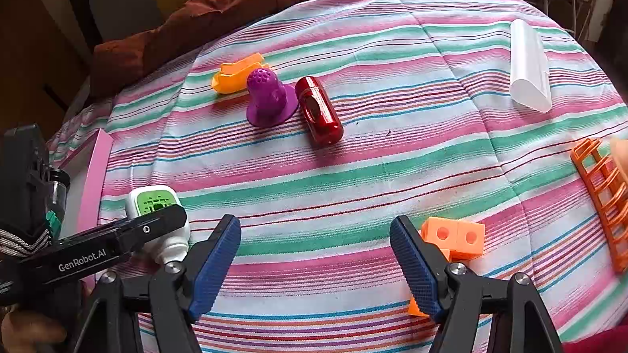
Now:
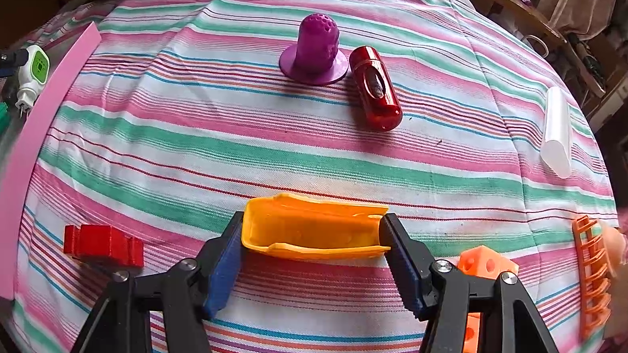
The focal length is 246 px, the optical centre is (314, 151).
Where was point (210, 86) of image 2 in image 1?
[202, 154]
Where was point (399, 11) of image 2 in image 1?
[339, 20]
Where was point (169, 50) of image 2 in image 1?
[167, 135]
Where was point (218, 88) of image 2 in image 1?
[208, 154]
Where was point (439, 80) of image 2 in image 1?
[384, 72]
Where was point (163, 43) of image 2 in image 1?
[161, 129]
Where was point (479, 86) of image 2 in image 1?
[429, 59]
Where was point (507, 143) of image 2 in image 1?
[465, 104]
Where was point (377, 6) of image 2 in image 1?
[318, 24]
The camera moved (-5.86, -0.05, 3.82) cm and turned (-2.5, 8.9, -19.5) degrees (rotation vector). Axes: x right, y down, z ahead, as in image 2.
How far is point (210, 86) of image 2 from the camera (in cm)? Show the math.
In image 1: (202, 154)
Lens distortion: too large to triangulate
Depth by eye ≈ 17.0 cm
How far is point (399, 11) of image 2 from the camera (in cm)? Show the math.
In image 1: (339, 20)
Lens distortion: too large to triangulate
Depth by eye ≈ 26.2 cm
